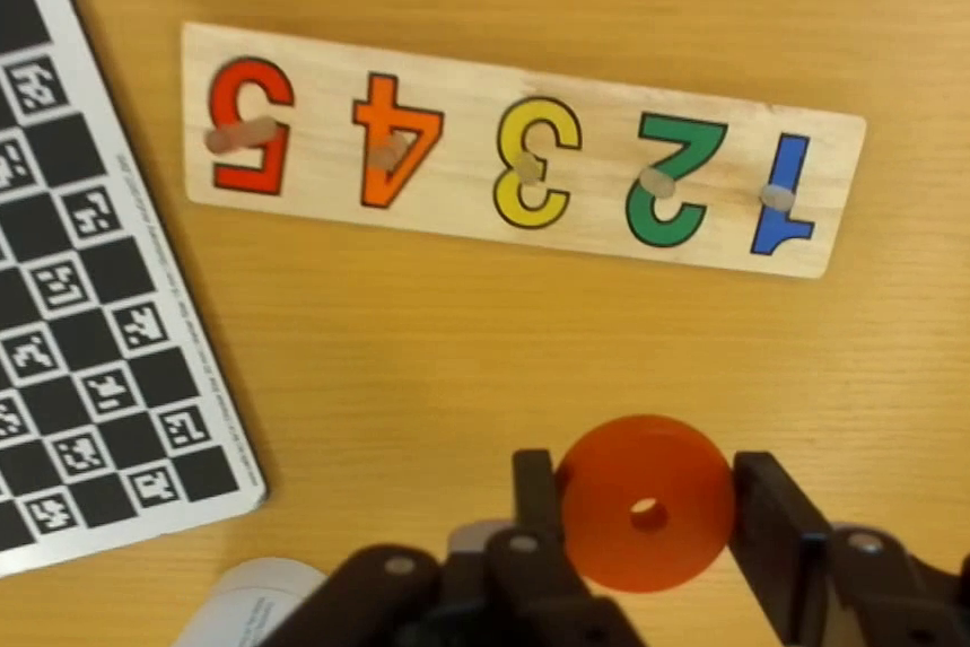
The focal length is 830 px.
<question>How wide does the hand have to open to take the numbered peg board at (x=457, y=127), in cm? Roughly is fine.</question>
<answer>My estimate is 5 centimetres.</answer>
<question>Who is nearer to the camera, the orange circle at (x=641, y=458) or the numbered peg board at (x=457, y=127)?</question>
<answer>The orange circle is the nearer one.</answer>
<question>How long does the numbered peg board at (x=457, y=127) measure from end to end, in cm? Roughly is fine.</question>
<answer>21 centimetres, roughly.</answer>
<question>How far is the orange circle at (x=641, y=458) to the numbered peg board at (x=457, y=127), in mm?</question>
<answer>Somewhere around 146 millimetres.</answer>
